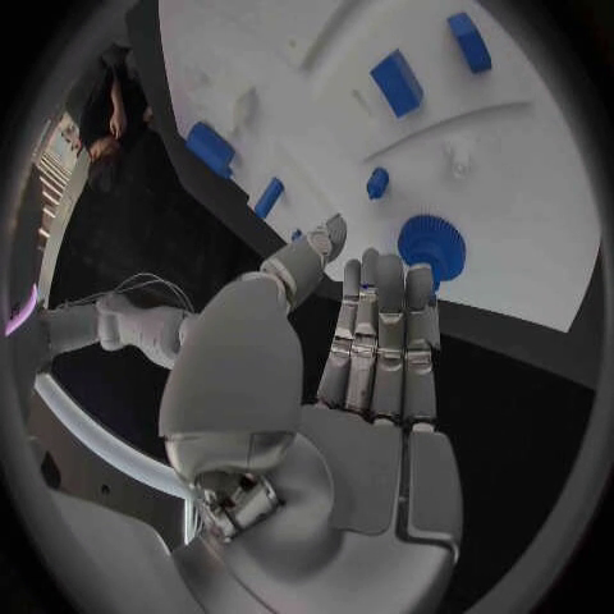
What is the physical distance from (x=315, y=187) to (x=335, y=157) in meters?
0.047

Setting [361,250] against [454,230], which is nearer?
[454,230]

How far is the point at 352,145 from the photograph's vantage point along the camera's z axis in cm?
10.2

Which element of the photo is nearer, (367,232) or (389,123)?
(389,123)

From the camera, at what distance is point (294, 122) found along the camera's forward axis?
0.111 metres

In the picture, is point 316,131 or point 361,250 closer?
point 316,131

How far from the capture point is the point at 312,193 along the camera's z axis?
0.175m

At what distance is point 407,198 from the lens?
0.116m

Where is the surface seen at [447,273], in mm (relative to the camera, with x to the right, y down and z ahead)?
(119, -24, 126)

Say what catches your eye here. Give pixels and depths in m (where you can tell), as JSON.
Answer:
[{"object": "board", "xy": [512, 154]}, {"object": "blue gear", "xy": [430, 247], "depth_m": 0.119}]

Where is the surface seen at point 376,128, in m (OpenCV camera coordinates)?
(0.040, -0.088, 0.081)

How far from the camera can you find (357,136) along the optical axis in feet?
0.307

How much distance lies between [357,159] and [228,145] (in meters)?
0.166

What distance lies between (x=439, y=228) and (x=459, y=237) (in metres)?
0.018

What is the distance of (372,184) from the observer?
0.111 m

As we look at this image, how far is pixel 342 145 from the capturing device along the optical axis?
10.8 centimetres

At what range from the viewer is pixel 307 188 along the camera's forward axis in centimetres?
17.1

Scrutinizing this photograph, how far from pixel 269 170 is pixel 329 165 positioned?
0.083 meters
